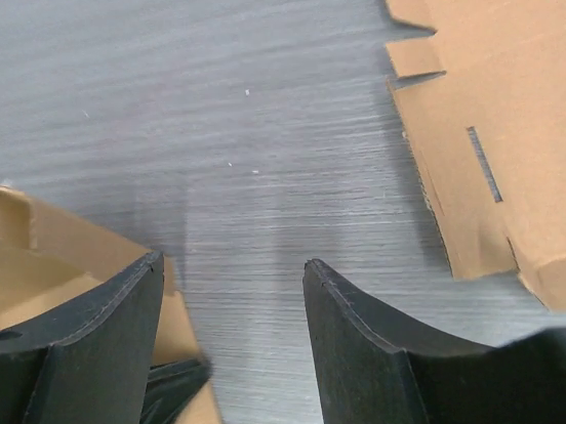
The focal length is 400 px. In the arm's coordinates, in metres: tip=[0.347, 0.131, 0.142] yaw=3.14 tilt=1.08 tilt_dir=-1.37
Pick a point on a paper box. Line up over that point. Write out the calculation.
Paper box: at (485, 123)
Spot straight below the gripper: (304, 273)
Gap right in the image ≈ 0.115 m
Gap up in the image ≈ 0.091 m
Image right, in the arm's axes = (cos(yaw), sin(yaw)) = (cos(3.14), sin(3.14)) = (-1.000, 0.002)
Image up, in the arm's axes = (-sin(yaw), cos(yaw)) = (-0.002, -1.000)
Move = gap right × image right + gap up × image up = 0.115 × (-1.000, 0.002) + 0.091 × (-0.002, -1.000) = (-0.115, -0.091) m
Goal = tip + move = (0.347, 0.131) + (-0.115, -0.091) = (0.232, 0.040) m
Distance to move = √((-0.115)² + (-0.091)²) = 0.147 m
Already lined up (within 0.02 m)? 0.147 ≥ 0.02, so no
